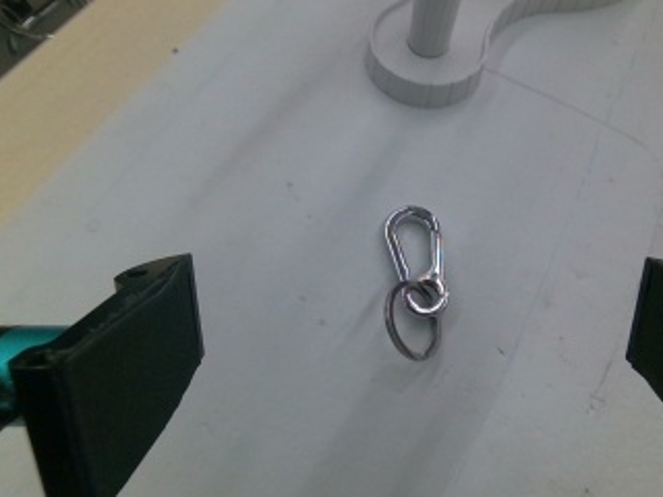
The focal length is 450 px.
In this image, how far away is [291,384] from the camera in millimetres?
170

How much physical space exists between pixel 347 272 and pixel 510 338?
0.070 m

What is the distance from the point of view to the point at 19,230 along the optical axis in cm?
19.7

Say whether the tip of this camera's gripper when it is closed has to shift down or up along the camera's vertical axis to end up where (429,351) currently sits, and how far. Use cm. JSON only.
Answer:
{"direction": "down", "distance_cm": 3.2}

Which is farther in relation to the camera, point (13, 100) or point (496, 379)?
point (13, 100)

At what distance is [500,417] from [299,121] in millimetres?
154

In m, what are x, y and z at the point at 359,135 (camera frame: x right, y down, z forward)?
(0.013, -0.053, 0.210)

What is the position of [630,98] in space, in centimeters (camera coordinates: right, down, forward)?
(15.2, -7.7, 21.5)

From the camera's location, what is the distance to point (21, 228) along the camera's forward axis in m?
0.197

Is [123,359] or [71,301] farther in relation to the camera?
[71,301]

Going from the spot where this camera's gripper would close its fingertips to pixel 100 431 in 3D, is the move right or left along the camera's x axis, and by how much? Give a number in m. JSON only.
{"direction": "left", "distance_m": 0.050}

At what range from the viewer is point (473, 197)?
0.645ft

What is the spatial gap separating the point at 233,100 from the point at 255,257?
82 millimetres

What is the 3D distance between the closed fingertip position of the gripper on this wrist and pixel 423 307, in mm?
70

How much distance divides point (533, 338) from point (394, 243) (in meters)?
0.067

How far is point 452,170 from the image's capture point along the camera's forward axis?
0.662ft

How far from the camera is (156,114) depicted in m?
0.217

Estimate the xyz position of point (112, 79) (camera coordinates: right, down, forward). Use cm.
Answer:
(-11.5, -9.0, 24.7)

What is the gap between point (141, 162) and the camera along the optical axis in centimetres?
20.7

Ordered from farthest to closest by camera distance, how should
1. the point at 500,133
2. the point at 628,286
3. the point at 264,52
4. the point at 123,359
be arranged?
the point at 264,52 > the point at 500,133 > the point at 628,286 > the point at 123,359

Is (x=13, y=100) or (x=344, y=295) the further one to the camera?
(x=13, y=100)

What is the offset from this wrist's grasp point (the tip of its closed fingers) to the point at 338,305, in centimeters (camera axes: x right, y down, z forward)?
(-1.6, 1.5, 6.8)

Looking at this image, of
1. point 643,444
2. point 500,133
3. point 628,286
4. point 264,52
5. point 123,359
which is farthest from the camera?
point 264,52

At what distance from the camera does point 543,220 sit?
191 mm

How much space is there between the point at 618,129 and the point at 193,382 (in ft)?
0.732

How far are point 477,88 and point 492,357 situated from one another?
0.432ft

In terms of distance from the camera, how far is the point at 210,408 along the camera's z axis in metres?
0.167
